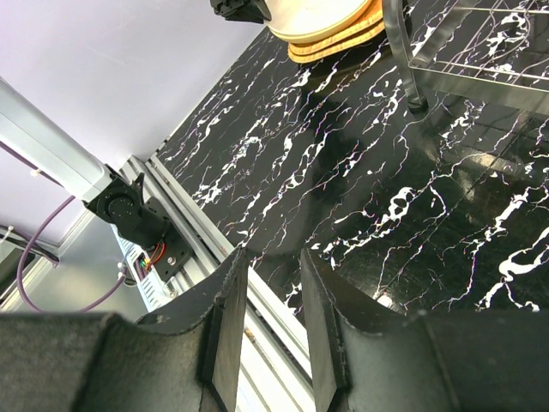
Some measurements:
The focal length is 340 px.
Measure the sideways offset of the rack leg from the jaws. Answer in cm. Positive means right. +11.9
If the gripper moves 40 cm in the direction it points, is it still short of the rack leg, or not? no
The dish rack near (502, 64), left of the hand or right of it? right
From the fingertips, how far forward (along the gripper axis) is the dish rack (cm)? 30.8
